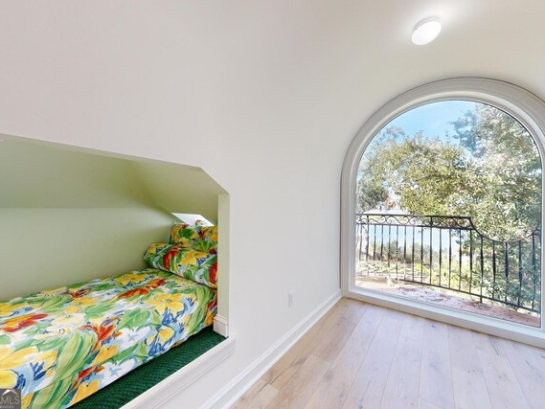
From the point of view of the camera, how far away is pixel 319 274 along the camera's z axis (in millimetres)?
2116

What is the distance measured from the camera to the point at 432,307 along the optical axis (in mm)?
2158

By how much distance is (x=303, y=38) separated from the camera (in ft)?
3.73

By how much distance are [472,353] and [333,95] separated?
2.15m

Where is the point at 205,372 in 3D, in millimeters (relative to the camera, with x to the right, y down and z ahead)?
(-333, 825, 1072)

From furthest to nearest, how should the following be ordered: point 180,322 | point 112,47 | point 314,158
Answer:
1. point 314,158
2. point 180,322
3. point 112,47

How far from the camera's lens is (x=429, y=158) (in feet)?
7.23

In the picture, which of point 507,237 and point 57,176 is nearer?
point 57,176

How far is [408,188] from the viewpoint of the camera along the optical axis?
2.31 metres

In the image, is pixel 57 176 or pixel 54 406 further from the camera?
pixel 57 176

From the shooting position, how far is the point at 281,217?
5.18 ft

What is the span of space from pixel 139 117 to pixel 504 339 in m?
2.93

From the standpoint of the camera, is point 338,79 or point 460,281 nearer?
point 338,79

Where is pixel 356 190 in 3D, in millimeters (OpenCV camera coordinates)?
(970, -166, 2587)

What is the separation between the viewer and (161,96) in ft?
2.66

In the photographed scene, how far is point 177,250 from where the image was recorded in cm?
166

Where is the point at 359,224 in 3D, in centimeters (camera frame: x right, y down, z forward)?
(102, 24, 264)

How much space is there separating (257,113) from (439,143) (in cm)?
193

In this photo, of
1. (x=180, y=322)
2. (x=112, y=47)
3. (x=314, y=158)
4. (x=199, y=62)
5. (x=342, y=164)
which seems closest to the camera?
(x=112, y=47)

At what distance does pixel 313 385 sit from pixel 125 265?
5.29 feet

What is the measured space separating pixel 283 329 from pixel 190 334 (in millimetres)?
729

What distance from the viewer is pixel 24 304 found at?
3.76 ft
